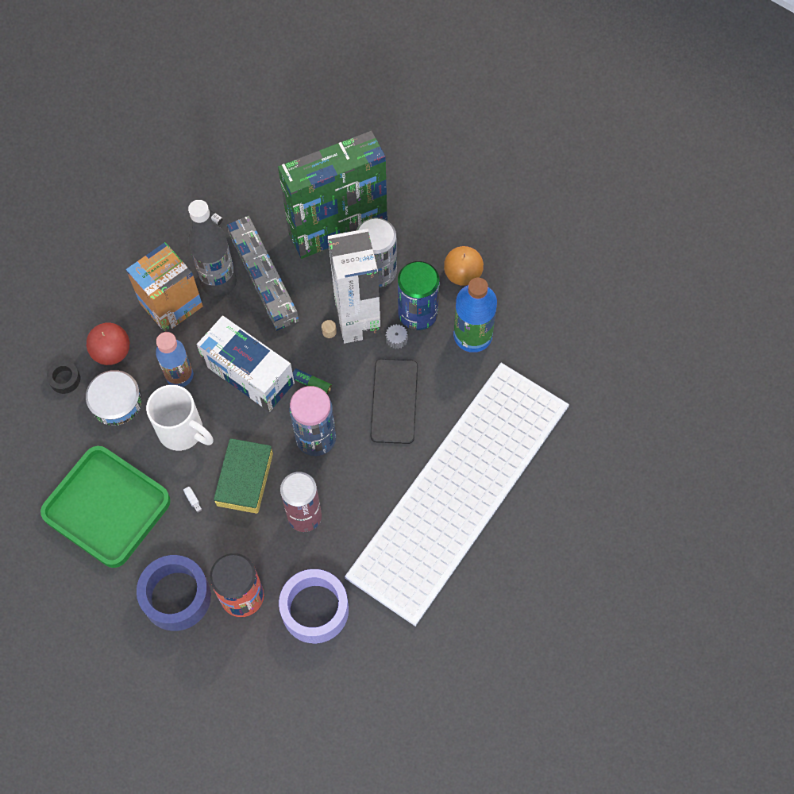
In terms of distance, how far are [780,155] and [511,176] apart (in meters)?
0.473

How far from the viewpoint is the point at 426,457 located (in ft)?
6.732

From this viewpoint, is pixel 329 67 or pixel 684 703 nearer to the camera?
pixel 684 703

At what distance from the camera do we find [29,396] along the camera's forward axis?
2099 millimetres

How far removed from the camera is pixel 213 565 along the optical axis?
1.861 m

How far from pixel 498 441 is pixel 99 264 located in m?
0.741

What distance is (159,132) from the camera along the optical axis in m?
2.299

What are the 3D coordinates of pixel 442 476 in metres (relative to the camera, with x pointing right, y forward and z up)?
(0.071, 2.024, -0.125)

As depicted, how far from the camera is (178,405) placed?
2069mm

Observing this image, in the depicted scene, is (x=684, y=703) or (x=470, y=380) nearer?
(x=684, y=703)

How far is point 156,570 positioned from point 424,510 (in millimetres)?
414

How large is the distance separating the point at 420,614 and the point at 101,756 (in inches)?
19.90

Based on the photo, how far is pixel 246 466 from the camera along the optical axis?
201.5 centimetres

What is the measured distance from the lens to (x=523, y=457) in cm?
203.3

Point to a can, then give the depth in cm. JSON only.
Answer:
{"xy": [113, 398], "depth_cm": 205.9}

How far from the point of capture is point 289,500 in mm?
1885

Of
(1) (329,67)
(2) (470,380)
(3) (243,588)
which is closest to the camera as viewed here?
(3) (243,588)

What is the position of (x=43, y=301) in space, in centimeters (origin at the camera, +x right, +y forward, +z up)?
(-59.1, 216.8, 16.0)

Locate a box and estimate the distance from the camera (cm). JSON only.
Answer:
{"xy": [355, 285], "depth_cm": 195.8}
